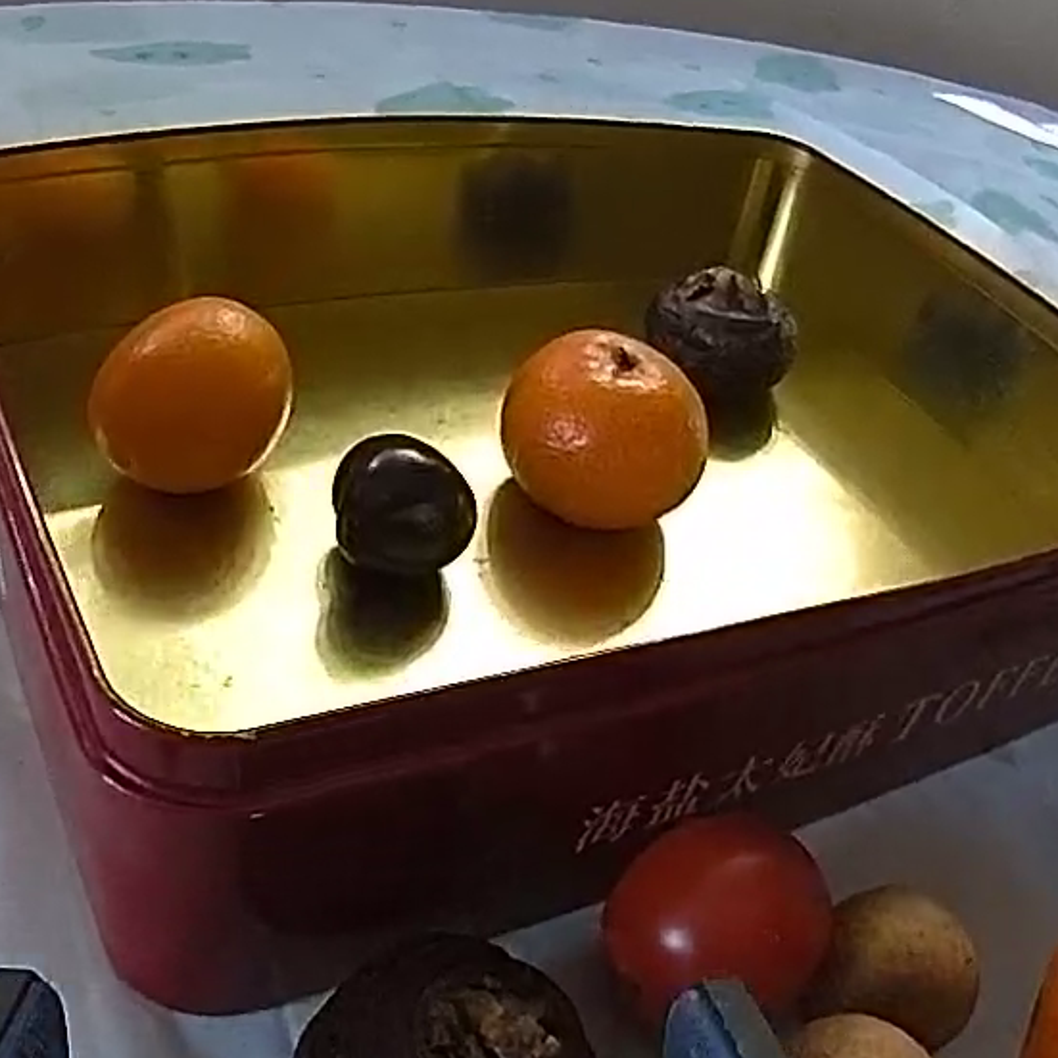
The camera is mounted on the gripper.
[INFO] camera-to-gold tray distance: 10.9 in
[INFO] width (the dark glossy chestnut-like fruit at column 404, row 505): 1.0 in
